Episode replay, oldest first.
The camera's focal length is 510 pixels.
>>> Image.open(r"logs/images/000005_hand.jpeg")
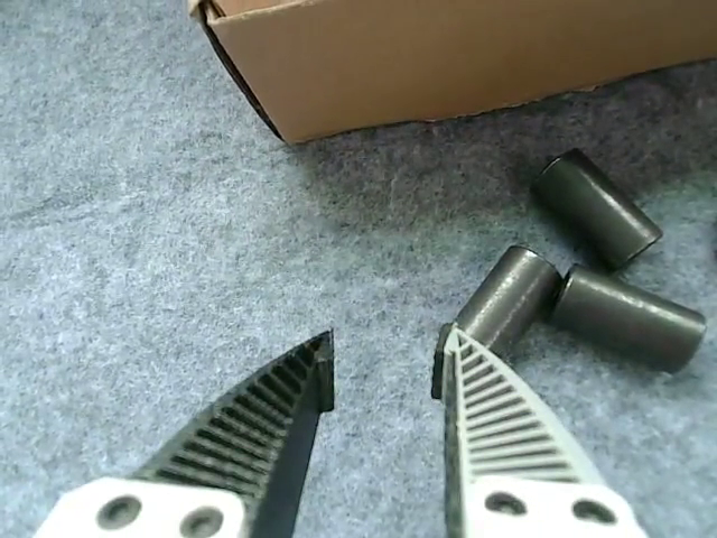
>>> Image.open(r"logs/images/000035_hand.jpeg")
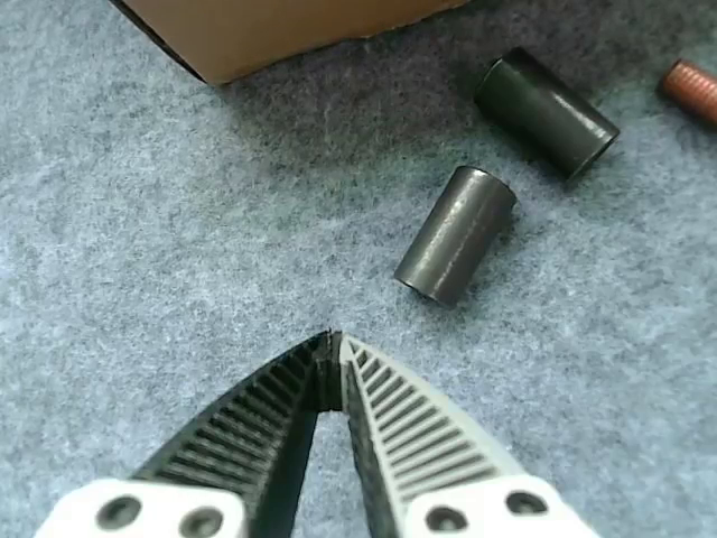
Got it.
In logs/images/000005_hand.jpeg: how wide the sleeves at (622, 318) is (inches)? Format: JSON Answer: {"answer_in": 0.7}
